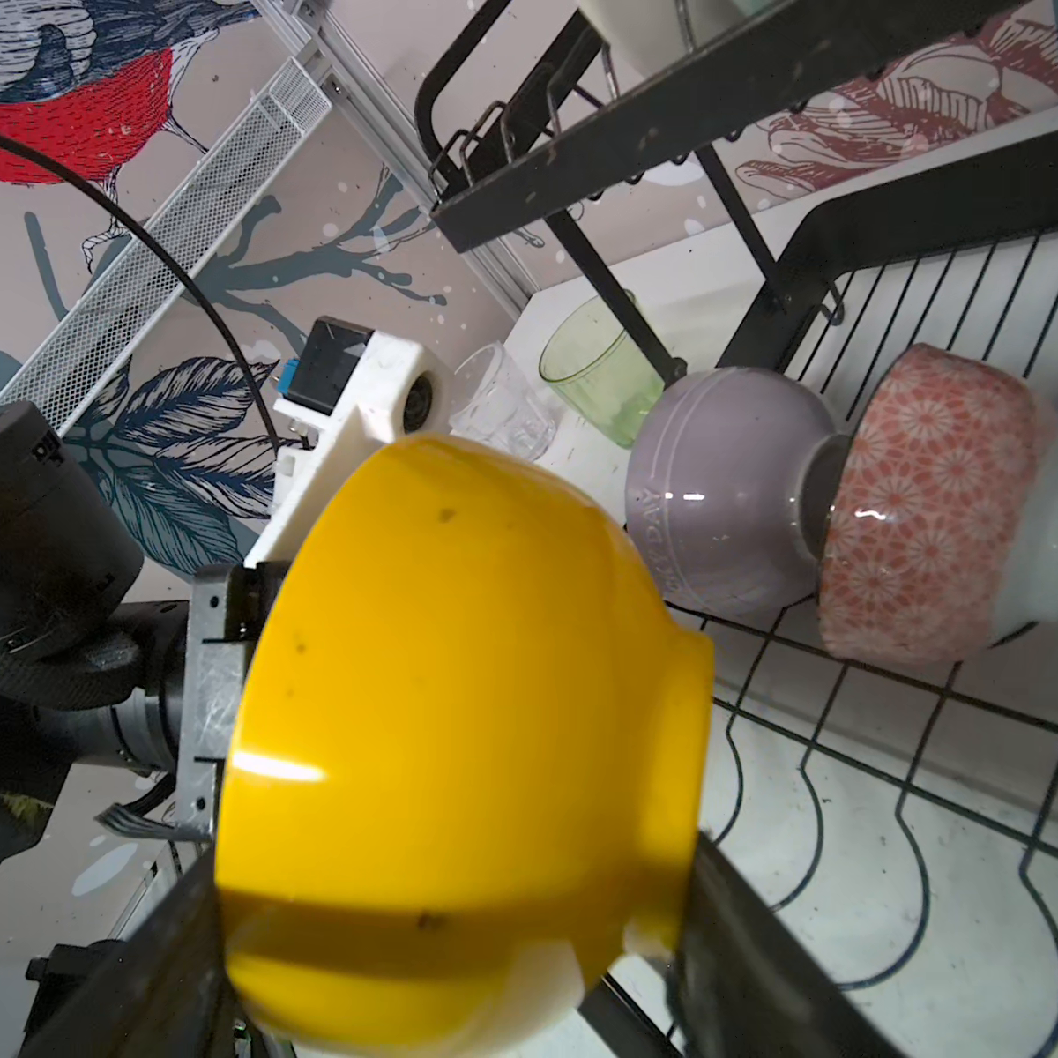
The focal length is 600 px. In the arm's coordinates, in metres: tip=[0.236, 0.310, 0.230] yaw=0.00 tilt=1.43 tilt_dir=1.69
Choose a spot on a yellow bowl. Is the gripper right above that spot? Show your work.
Yellow bowl: at (461, 817)
Spot straight below the gripper: (455, 859)
Error right in the image ≈ 0.019 m
Error up in the image ≈ -0.008 m (measured in the arm's xy plane; from this camera angle, the point appears above the landing spot)
Image right, in the arm's axes = (cos(yaw), sin(yaw)) = (cos(0.00), sin(0.00)) = (1.000, 0.000)
Image up, in the arm's axes = (-sin(yaw), cos(yaw)) = (0.000, 1.000)
Move = error right · image right + error up · image up = 0.019 · (1.000, 0.000) + (-0.008) · (0.000, 1.000) = (0.019, -0.008) m
Target = tip + move = (0.236, 0.310) + (0.019, -0.008) = (0.255, 0.302) m
Length of the move = √(0.019² + (-0.008)²) = 0.021 m
Lined up (within 0.02 m)? 0.021 ≥ 0.02, so no
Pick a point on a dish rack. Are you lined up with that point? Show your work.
Dish rack: at (1020, 831)
Spot straight below the gripper: (455, 859)
Error right in the image ≈ 0.075 m
Error up in the image ≈ 0.055 m
Image right, in the arm's axes = (cos(yaw), sin(yaw)) = (cos(0.00), sin(0.00)) = (1.000, 0.000)
Image up, in the arm's axes = (-sin(yaw), cos(yaw)) = (0.000, 1.000)
Move = error right · image right + error up · image up = 0.075 · (1.000, 0.000) + 0.055 · (0.000, 1.000) = (0.075, 0.055) m
Target = tip + move = (0.236, 0.310) + (0.075, 0.055) = (0.311, 0.365) m
Length of the move = √(0.075² + 0.055²) = 0.093 m
Lined up (within 0.02 m)? 0.093 ≥ 0.02, so no
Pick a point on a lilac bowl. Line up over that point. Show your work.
Lilac bowl: at (738, 453)
Spot straight below the gripper: (455, 859)
Error right in the image ≈ 0.067 m
Error up in the image ≈ 0.161 m
Image right, in the arm's axes = (cos(yaw), sin(yaw)) = (cos(0.00), sin(0.00)) = (1.000, 0.000)
Image up, in the arm's axes = (-sin(yaw), cos(yaw)) = (0.000, 1.000)
Move = error right · image right + error up · image up = 0.067 · (1.000, 0.000) + 0.161 · (0.000, 1.000) = (0.067, 0.161) m
Target = tip + move = (0.236, 0.310) + (0.067, 0.161) = (0.303, 0.471) m
Length of the move = √(0.067² + 0.161²) = 0.174 m
Lined up before the move (within 0.02 m)? 0.174 ≥ 0.02, so no
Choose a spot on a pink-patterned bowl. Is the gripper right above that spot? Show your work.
Pink-patterned bowl: at (967, 497)
Spot straight below the gripper: (455, 859)
Error right in the image ≈ 0.111 m
Error up in the image ≈ 0.098 m
Image right, in the arm's axes = (cos(yaw), sin(yaw)) = (cos(0.00), sin(0.00)) = (1.000, 0.000)
Image up, in the arm's axes = (-sin(yaw), cos(yaw)) = (0.000, 1.000)
Move = error right · image right + error up · image up = 0.111 · (1.000, 0.000) + 0.098 · (0.000, 1.000) = (0.111, 0.098) m
Target = tip + move = (0.236, 0.310) + (0.111, 0.098) = (0.347, 0.408) m
Length of the move = √(0.111² + 0.098²) = 0.148 m
Lined up (within 0.02 m)? 0.148 ≥ 0.02, so no
